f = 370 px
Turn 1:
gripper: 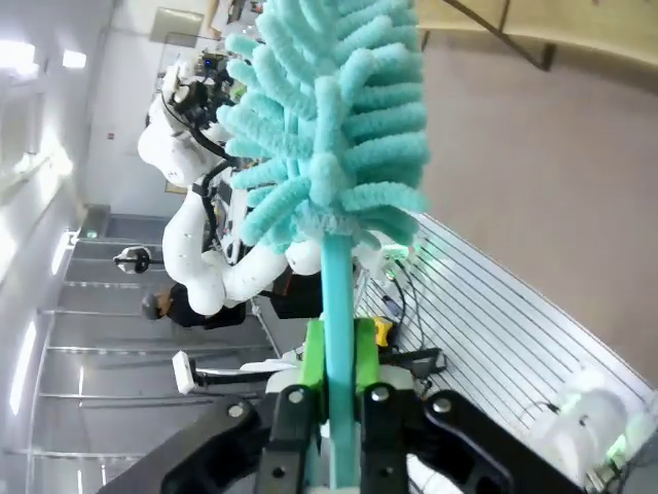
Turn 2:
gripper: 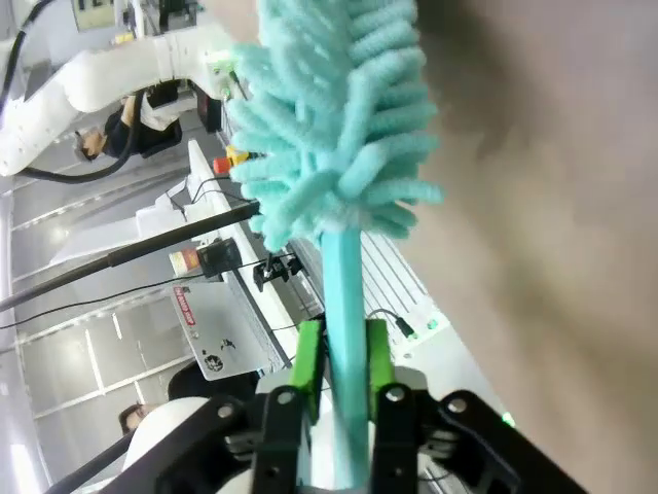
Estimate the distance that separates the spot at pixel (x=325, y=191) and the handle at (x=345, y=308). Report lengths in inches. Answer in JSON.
{"estimate_in": 1.5}
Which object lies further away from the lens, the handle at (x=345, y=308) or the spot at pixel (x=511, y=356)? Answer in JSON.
{"estimate": "spot at pixel (x=511, y=356)"}
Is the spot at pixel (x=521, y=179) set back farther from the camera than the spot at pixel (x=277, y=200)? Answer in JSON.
{"estimate": true}
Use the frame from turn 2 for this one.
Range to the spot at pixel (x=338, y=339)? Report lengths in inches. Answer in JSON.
{"estimate_in": 4.7}
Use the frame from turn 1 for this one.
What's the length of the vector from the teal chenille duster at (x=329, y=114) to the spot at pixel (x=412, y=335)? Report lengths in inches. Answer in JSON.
{"estimate_in": 41.9}
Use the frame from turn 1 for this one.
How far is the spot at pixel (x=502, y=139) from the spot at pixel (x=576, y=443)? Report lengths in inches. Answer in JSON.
{"estimate_in": 23.0}
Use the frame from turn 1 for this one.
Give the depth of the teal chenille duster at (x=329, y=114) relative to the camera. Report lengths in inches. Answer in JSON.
{"estimate_in": 3.9}
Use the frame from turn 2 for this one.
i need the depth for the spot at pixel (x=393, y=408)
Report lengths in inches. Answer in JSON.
{"estimate_in": 3.7}
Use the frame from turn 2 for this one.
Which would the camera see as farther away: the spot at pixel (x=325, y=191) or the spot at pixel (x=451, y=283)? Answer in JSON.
{"estimate": "spot at pixel (x=451, y=283)"}
